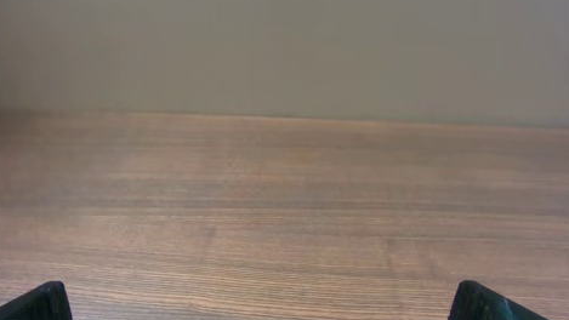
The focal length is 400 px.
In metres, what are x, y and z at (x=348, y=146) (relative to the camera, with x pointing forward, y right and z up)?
(0.550, 0.088, 0.019)

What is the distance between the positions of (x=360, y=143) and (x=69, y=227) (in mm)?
376

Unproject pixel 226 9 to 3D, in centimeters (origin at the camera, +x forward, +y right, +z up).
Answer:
(55.8, -8.3, 21.5)

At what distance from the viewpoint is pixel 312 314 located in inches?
11.81

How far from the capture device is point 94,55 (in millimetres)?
599

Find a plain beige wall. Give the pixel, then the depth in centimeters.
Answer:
(299,17), 56.1 centimeters

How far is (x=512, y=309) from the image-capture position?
0.253ft

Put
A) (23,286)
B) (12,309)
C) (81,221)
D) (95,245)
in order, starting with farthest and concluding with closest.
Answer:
(81,221) → (95,245) → (23,286) → (12,309)

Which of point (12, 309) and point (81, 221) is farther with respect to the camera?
point (81, 221)

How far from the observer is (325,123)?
2.014ft

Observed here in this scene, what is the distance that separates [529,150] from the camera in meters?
0.55

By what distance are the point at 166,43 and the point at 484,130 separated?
1.626ft

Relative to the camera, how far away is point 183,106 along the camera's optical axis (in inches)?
25.01

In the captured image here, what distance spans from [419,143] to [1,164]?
0.56m

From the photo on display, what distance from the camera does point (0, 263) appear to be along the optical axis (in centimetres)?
33.5

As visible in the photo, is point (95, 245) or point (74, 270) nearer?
point (74, 270)

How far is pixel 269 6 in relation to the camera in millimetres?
555

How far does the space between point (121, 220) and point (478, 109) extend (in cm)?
53.6
